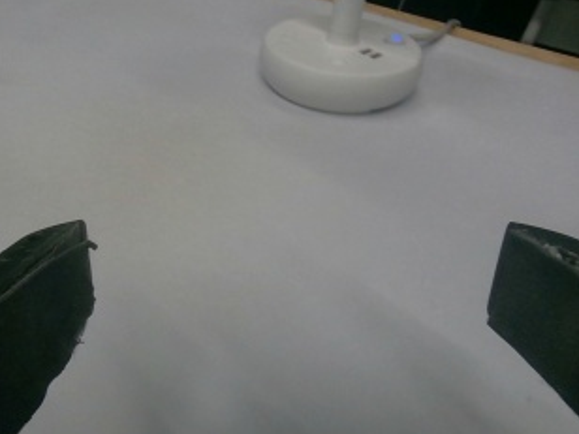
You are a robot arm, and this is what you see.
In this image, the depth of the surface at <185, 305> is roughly 16.3 centimeters.
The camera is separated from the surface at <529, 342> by 8.4 centimeters.
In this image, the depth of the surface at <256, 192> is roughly 21.8 centimeters.
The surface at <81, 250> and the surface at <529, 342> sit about 8.7 centimeters from each other.
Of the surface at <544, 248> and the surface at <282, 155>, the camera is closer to the surface at <544, 248>.
